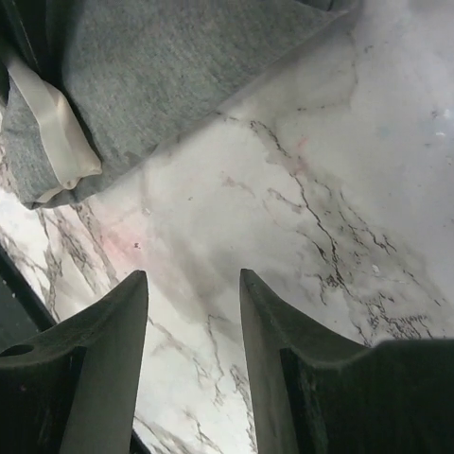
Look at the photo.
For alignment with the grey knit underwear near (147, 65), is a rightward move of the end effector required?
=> No.
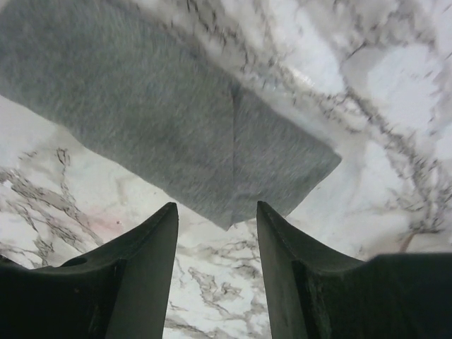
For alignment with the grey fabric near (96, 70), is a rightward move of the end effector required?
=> No.
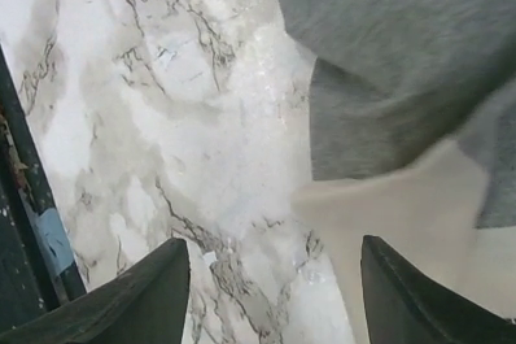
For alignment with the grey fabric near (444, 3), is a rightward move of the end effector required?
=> Yes.
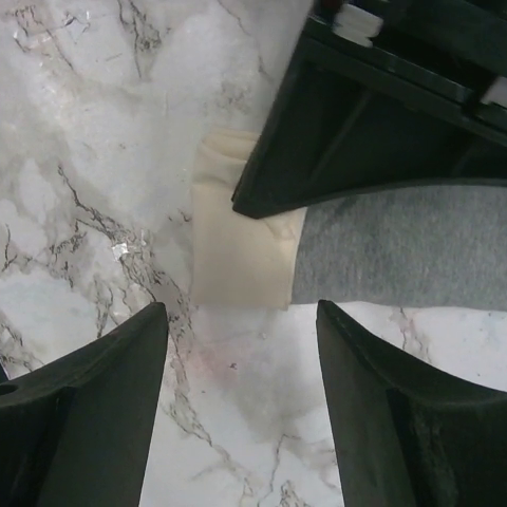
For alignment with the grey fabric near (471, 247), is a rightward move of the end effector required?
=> Yes.
